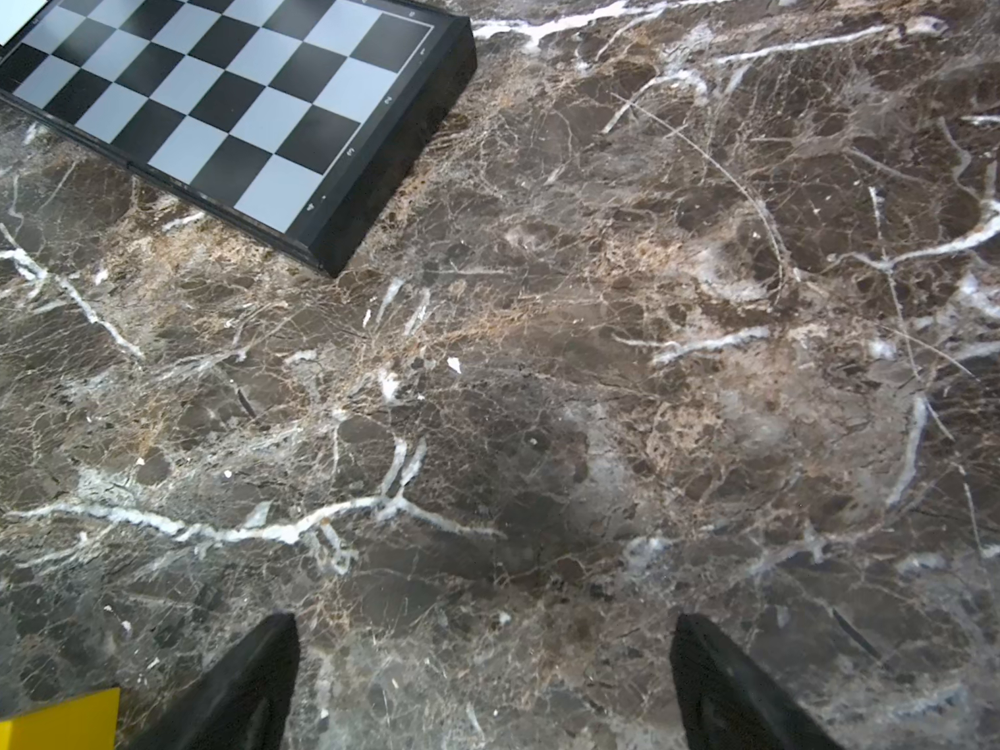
**Question:** Forward gap along the approach axis between gripper tips and the black-and-grey checkered board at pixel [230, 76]? Tell me briefly.
**Answer:** I'd say 21.6 cm.

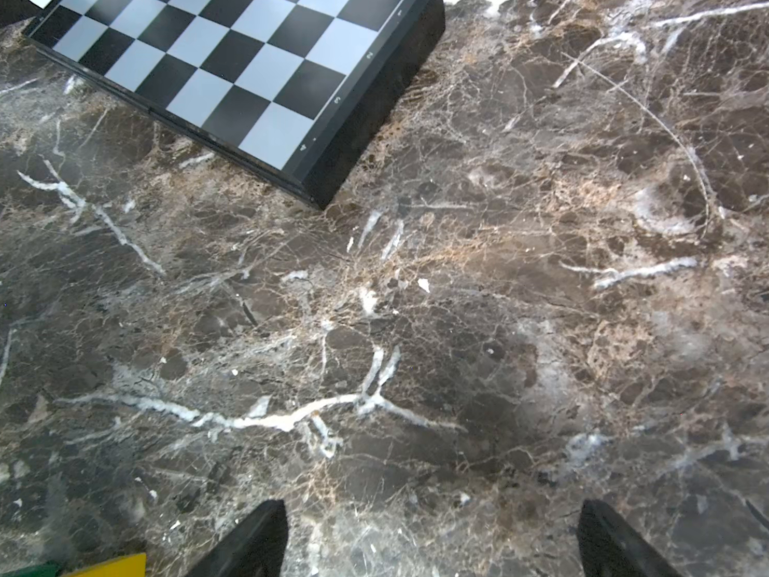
**Question:** Forward gap along the approach axis between gripper tips and the black-and-grey checkered board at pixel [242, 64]? Tell me briefly.
**Answer:** I'd say 18.9 cm.

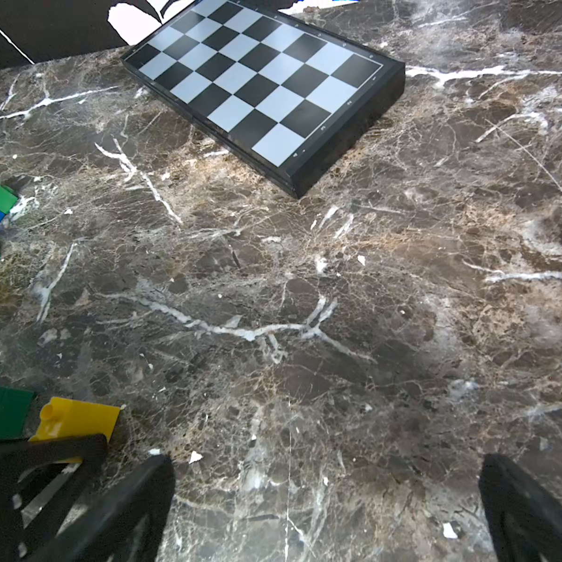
**Question:** Forward gap along the approach axis between gripper tips and the checkered board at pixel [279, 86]? Tell me briefly.
**Answer:** I'd say 26.5 cm.

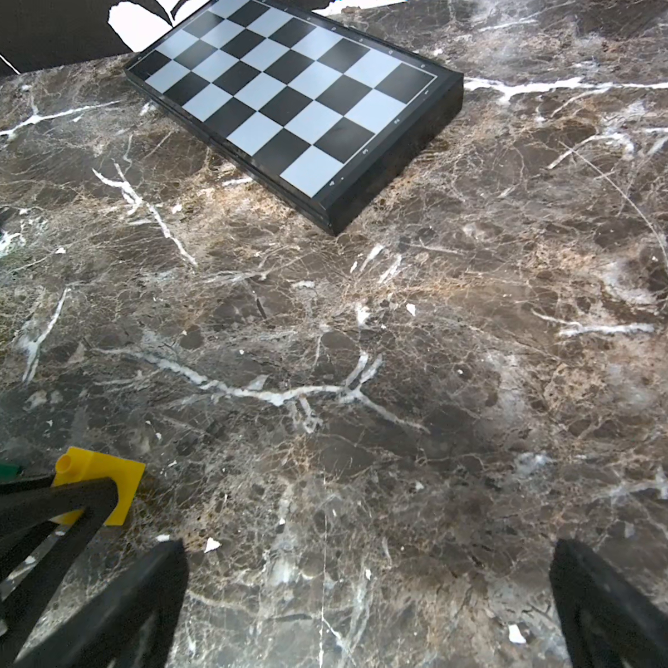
**Question:** Forward gap along the approach axis between gripper tips and the checkered board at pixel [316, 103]? Tell me briefly.
**Answer:** I'd say 26.2 cm.

